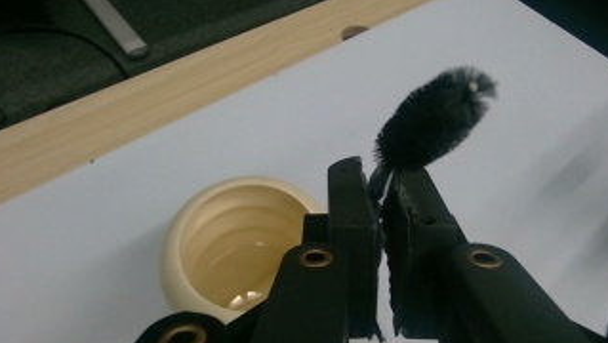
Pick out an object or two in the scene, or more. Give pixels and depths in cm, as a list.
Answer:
- cup (233, 242): 30.9 cm

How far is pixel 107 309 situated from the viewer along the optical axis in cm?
30.9

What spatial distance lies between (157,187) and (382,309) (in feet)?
0.70

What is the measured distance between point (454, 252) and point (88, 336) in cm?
30.2

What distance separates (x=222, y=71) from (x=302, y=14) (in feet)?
0.49

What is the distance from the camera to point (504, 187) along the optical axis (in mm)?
395

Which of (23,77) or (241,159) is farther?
(23,77)

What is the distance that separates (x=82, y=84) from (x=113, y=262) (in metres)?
1.17

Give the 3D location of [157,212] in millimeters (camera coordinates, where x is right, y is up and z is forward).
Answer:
(-120, -34, 353)

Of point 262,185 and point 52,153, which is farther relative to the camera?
point 52,153

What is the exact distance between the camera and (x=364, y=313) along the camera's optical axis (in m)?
0.08

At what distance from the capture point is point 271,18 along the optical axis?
5.101ft

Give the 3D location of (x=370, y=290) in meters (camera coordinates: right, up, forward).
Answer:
(0.013, -0.024, 0.081)

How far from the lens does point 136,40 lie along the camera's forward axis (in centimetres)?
138.8

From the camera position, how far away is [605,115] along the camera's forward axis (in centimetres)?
46.3

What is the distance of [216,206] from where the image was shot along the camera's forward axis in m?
0.27

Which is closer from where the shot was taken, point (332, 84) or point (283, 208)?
point (283, 208)

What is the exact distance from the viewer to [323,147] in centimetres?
40.3
